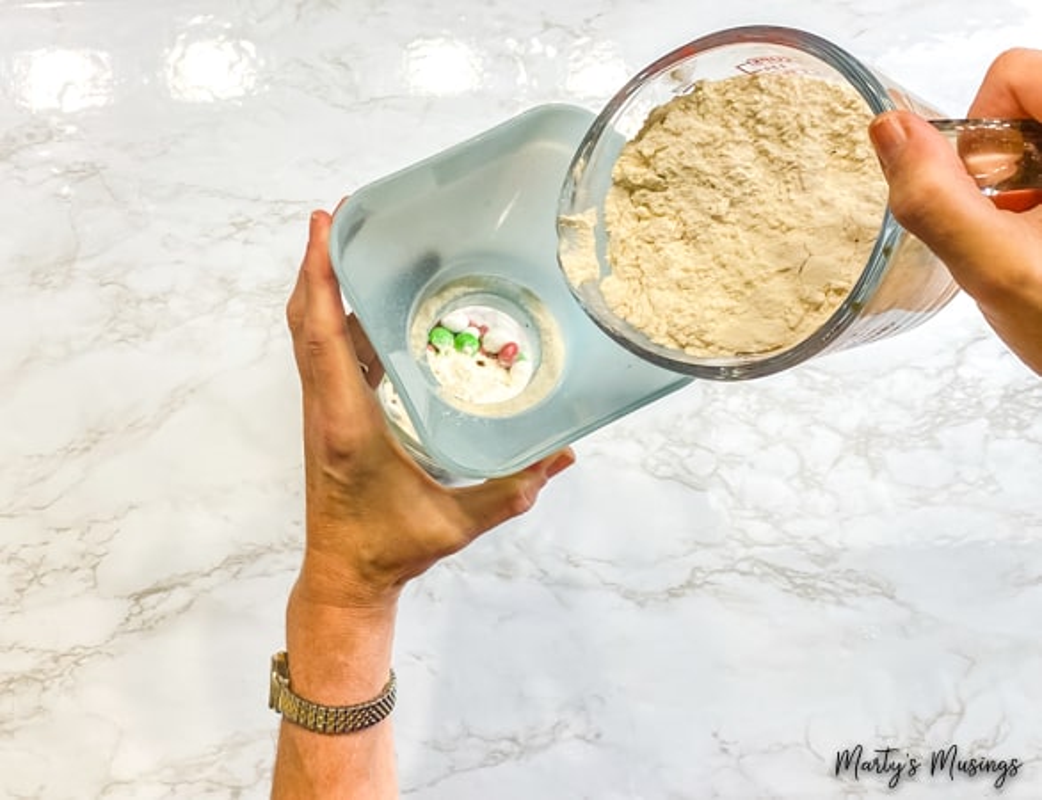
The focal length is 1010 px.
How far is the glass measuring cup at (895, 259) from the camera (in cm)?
48.7
